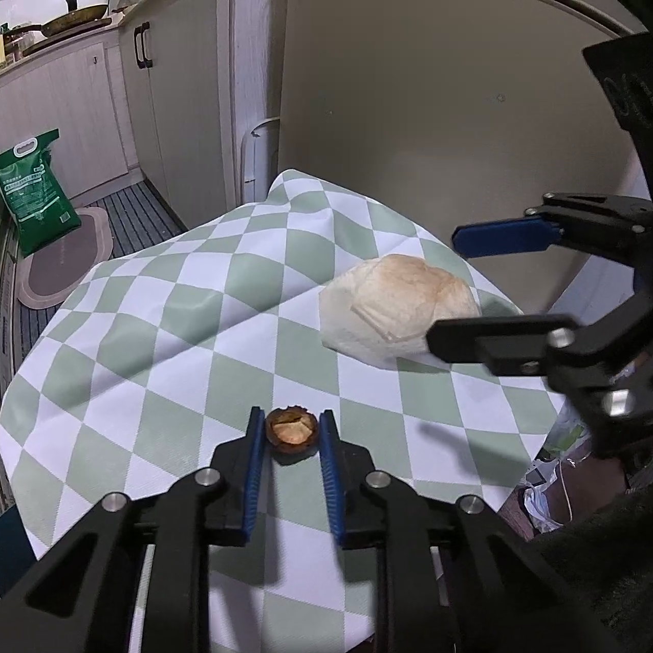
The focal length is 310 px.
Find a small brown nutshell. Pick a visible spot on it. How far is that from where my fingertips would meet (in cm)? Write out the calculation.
Where the fingertips would meet: at (290, 420), depth ≈ 13.1 cm
Small brown nutshell: at (292, 428), depth ≈ 11.7 cm
Ahead = object depth - fingertip depth = 11.7 - 13.1 = -1.4 cm
Right of the fingertips ≈ 0.1 cm
Down from the fingertips ≈ 0.0 cm
Distance = √(ahead² + right² + down²) = √((-1.4)² + 0.1² + 0.0²) = 1.4 cm
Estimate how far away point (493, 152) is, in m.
0.177
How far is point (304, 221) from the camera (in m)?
0.180
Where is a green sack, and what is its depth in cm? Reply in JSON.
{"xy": [42, 211], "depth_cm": 78.3}
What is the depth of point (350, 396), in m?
0.134
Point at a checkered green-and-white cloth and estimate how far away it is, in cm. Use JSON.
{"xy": [153, 366], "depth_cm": 13.5}
